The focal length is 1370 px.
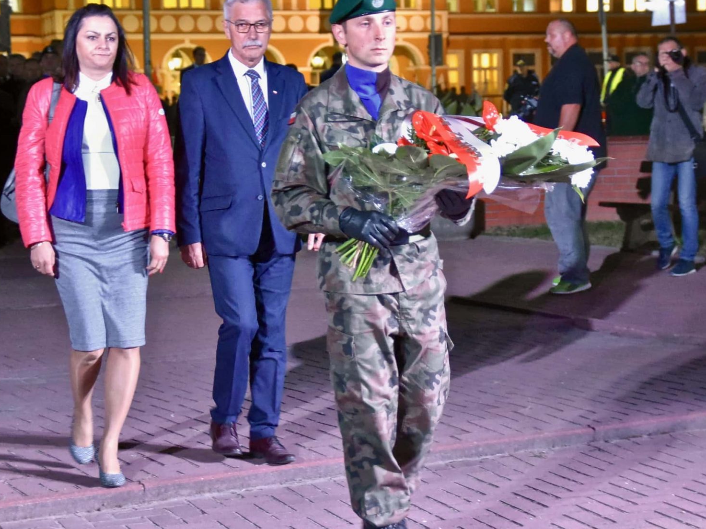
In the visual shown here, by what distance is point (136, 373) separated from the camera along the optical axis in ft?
19.7

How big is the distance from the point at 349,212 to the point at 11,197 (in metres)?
2.06

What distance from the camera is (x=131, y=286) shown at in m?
5.92

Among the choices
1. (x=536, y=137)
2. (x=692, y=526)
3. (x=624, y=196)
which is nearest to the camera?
(x=536, y=137)

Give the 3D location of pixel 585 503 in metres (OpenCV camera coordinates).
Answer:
(0.98, 1.01, 5.77)

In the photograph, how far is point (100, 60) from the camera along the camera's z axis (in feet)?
18.8

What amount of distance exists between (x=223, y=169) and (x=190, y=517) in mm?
1559

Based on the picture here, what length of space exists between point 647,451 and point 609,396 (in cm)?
106

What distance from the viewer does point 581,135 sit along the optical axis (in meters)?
4.60

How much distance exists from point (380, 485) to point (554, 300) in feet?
21.6

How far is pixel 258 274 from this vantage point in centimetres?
635

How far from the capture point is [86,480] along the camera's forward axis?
6.07 metres

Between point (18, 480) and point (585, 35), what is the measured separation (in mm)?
66366

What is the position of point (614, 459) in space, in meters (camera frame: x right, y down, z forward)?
(1.24, 0.93, 6.50)

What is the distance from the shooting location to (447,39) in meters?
67.6

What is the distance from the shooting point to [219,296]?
20.6ft

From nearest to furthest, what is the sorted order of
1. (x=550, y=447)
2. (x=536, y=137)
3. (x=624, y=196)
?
(x=536, y=137)
(x=550, y=447)
(x=624, y=196)

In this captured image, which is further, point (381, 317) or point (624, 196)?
point (624, 196)

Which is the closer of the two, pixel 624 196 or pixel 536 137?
pixel 536 137

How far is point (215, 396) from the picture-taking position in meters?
6.45

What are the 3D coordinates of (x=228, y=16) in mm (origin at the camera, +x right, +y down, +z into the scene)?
(-545, -1093, 6068)

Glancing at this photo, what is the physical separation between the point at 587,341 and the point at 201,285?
4.64m
